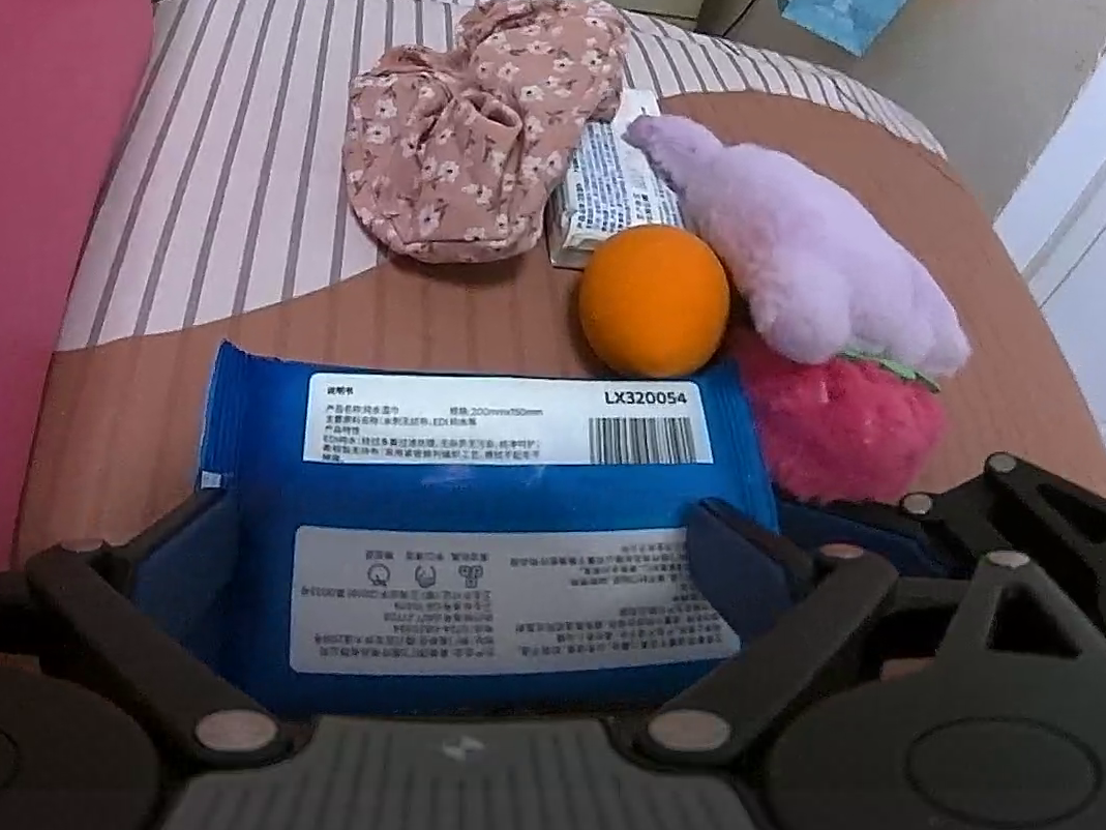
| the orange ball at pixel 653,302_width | 4 cm. |
